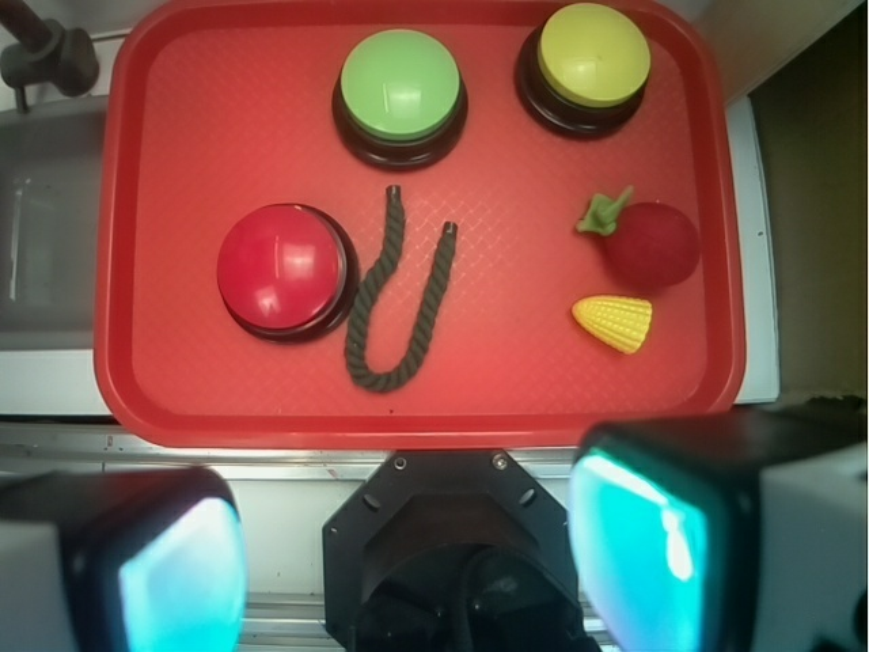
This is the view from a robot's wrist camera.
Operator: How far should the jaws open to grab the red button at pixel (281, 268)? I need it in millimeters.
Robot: That'd be about 80 millimeters.
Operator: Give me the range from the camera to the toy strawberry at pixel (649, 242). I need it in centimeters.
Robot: Close to 26 centimeters.
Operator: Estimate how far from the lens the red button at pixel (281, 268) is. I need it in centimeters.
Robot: Depth: 25 centimeters.
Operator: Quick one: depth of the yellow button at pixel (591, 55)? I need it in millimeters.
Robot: Maybe 259 millimeters.
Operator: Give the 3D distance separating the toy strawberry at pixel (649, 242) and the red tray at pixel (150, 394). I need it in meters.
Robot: Around 0.32 meters.
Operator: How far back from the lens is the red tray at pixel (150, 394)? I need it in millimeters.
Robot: Looks like 280 millimeters.
